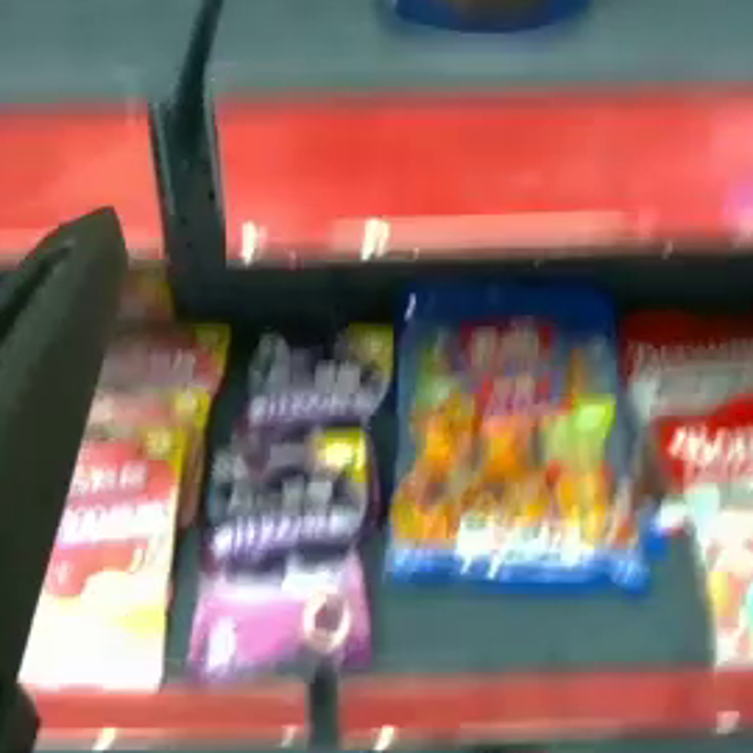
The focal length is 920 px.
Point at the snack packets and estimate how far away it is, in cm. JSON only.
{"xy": [497, 464], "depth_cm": 58.5}
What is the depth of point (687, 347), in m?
0.676
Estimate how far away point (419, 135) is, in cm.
24.1
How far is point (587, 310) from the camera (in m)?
0.668
